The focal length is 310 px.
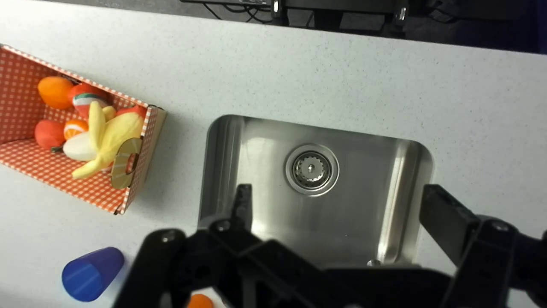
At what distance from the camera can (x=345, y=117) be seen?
515 millimetres

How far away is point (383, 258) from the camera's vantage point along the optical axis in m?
0.665

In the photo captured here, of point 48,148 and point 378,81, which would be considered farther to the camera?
point 48,148

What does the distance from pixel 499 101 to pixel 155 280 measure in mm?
558

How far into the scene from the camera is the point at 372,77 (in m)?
0.501

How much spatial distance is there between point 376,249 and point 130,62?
614mm

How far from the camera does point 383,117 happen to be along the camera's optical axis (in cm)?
50.8

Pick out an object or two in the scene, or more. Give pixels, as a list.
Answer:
- faucet (374, 263)

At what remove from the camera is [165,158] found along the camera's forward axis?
569 millimetres

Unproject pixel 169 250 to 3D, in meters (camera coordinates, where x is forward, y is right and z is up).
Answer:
(0.100, -0.034, -0.031)

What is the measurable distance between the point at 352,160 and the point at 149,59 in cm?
44.4

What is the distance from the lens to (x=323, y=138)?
68.0cm

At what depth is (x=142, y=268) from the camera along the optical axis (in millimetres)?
93

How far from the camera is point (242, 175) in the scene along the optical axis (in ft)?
2.317

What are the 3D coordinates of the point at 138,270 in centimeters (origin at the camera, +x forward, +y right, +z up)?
(9.2, -4.0, -3.4)

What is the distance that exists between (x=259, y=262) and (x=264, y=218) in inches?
25.37

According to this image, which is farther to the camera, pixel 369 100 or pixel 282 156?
pixel 282 156

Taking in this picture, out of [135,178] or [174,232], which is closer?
[174,232]
